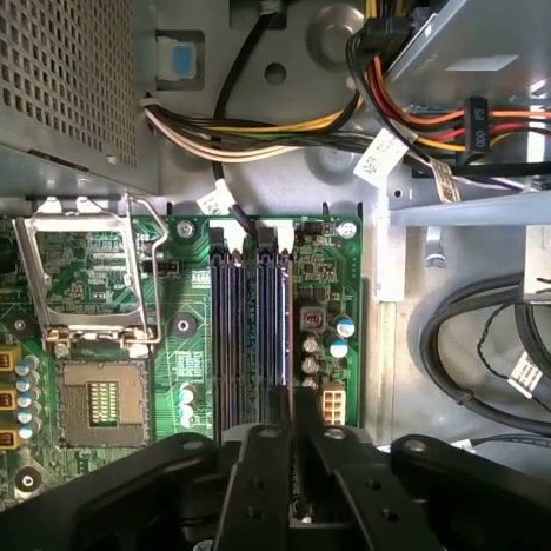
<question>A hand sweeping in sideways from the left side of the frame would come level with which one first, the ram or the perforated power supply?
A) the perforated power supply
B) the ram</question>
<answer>A) the perforated power supply</answer>
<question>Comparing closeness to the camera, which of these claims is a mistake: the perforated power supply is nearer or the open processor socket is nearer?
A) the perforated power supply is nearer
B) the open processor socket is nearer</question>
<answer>B) the open processor socket is nearer</answer>
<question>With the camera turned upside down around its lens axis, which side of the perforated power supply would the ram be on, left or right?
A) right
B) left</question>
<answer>B) left</answer>
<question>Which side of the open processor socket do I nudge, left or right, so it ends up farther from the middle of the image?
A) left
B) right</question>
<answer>B) right</answer>
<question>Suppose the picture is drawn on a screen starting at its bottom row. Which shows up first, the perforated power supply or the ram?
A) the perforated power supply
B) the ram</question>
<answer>B) the ram</answer>
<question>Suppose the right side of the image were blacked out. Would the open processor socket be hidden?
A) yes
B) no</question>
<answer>B) no</answer>
